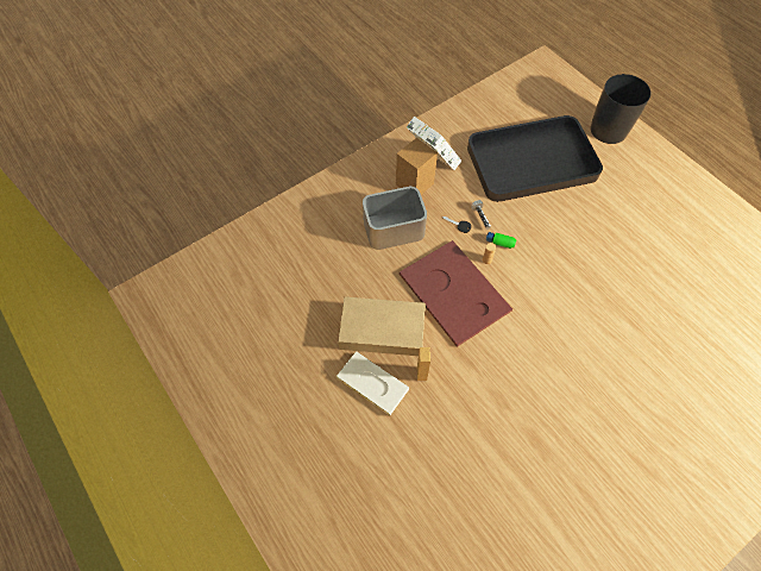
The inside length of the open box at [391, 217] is 101 mm.
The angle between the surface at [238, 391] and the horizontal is 0 deg.
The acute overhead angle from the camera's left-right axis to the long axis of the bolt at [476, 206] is 72 deg.
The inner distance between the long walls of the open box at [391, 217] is 72 mm.
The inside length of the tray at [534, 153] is 231 mm.
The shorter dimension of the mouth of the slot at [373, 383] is 28 mm.
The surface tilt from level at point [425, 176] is 90 deg.
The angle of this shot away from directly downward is 29 deg.
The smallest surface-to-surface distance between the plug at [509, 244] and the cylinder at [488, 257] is 25 mm.
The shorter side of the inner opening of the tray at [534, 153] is 154 mm.
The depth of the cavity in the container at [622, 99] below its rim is 108 mm.
